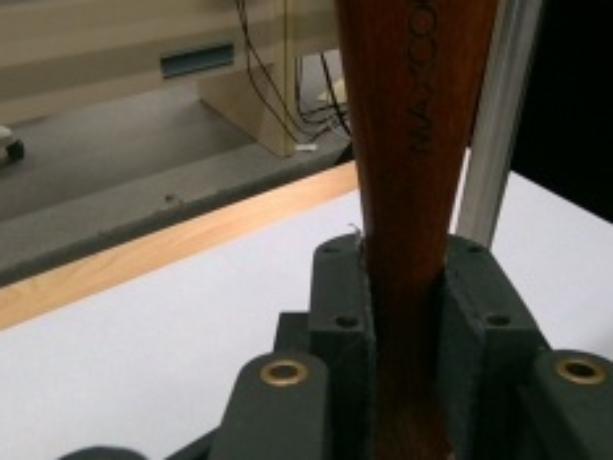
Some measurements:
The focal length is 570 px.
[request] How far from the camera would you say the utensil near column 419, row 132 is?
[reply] 7.7 cm
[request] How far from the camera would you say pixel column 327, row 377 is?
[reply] 7.1 cm
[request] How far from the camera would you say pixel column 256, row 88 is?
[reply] 155.2 cm
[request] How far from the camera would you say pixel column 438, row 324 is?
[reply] 9.5 cm
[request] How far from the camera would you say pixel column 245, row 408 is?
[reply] 6.4 cm
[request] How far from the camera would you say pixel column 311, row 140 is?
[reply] 184.0 cm
